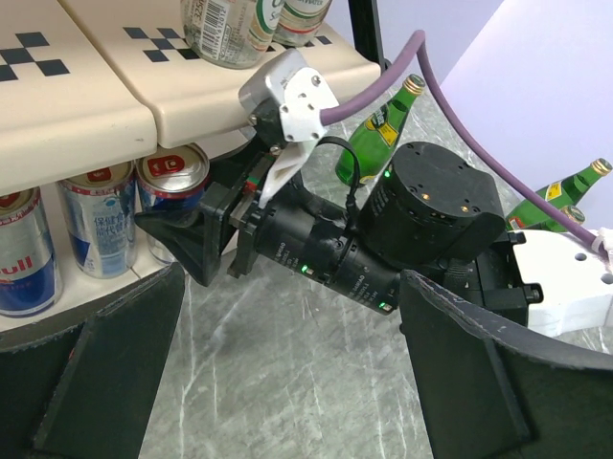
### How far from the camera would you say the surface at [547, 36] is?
Approx. 738 mm

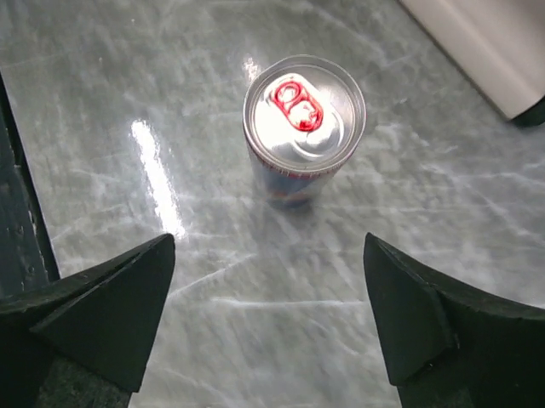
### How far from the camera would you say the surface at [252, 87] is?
Approx. 143 mm

